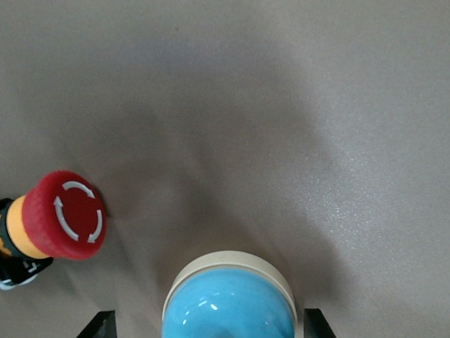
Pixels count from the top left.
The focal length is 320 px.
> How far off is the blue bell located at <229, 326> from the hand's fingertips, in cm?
The gap is 4.4 cm.
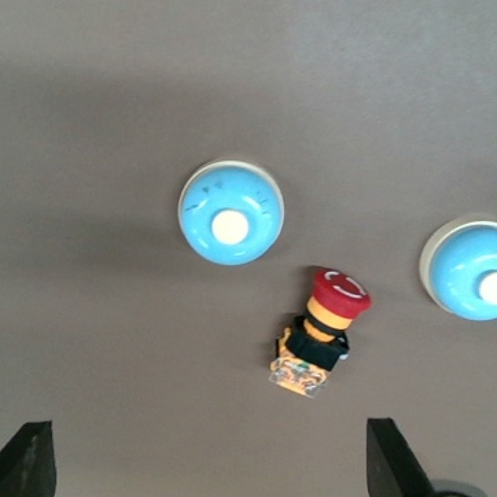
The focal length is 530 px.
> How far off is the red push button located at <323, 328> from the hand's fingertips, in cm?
The gap is 17.2 cm.
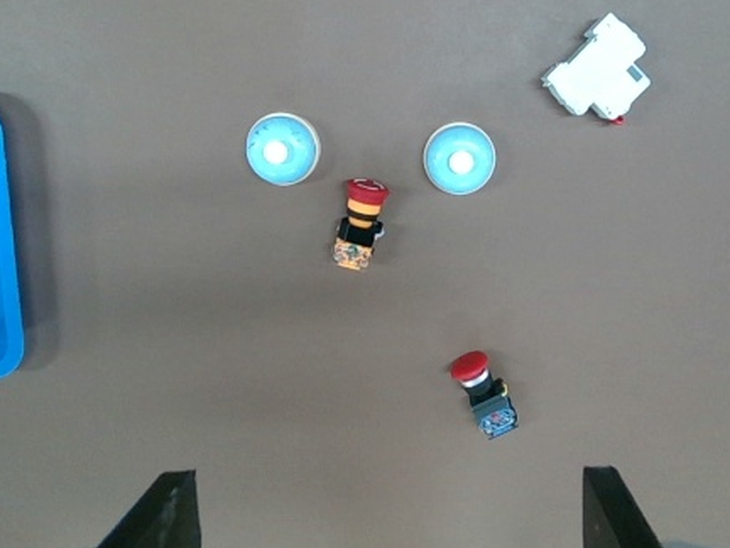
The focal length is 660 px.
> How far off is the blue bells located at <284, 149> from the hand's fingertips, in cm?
The gap is 42.6 cm.
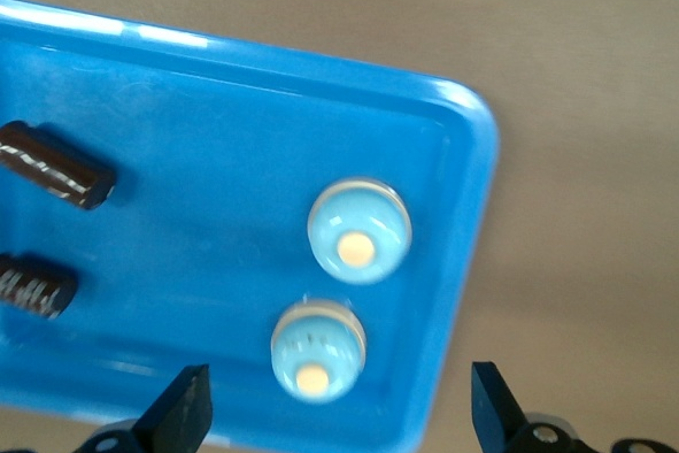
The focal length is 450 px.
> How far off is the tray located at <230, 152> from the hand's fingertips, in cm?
The gap is 17.0 cm.
